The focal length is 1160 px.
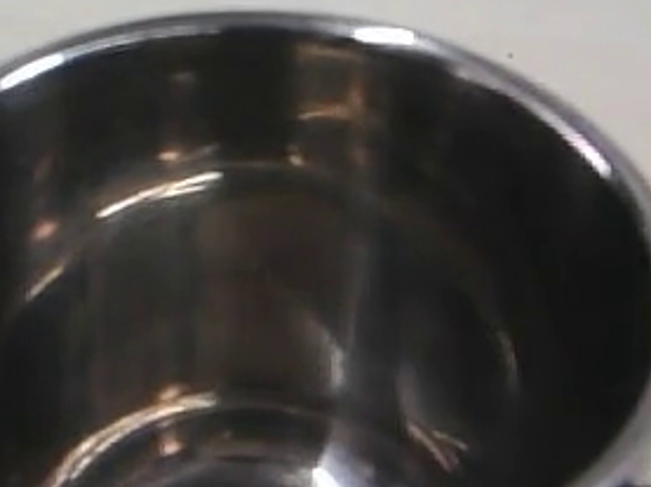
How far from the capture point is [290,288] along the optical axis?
148mm

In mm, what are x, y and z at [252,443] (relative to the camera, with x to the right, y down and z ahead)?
(-10, 27, 158)

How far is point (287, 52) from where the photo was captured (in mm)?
130

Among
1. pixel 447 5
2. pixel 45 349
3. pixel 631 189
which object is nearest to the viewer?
pixel 631 189

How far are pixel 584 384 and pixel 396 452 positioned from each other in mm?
38

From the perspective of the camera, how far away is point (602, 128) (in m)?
0.234

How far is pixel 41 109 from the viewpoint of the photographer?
0.123 metres

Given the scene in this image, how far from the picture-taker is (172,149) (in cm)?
13.4

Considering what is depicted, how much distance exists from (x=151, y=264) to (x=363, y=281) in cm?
2.7

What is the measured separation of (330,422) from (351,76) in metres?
0.050

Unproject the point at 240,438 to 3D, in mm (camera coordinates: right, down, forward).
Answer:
(-12, 27, 158)

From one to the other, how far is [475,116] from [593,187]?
0.015 meters

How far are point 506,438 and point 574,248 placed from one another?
2.8 centimetres

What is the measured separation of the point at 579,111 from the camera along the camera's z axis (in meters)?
0.238

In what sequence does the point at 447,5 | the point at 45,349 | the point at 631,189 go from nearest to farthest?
1. the point at 631,189
2. the point at 45,349
3. the point at 447,5

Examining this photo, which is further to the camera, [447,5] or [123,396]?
[447,5]

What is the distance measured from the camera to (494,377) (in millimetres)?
139

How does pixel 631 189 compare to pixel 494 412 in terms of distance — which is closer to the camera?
pixel 631 189

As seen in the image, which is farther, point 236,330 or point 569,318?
point 236,330

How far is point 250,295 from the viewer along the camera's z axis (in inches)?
5.83

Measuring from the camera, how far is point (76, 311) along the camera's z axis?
0.140m

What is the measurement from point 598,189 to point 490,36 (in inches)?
5.63

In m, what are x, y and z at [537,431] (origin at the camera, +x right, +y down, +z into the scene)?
(0.024, 0.021, 0.133)
